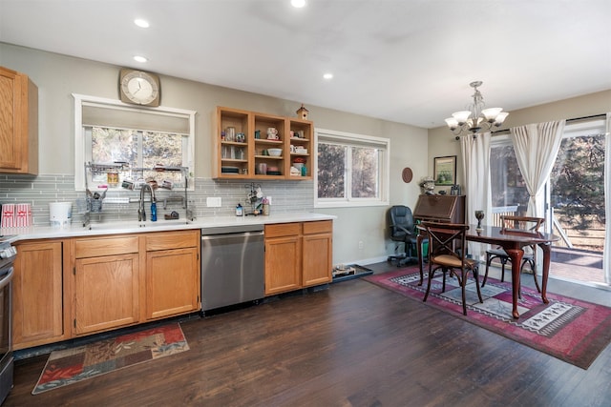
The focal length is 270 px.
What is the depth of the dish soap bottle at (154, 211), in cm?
294.1
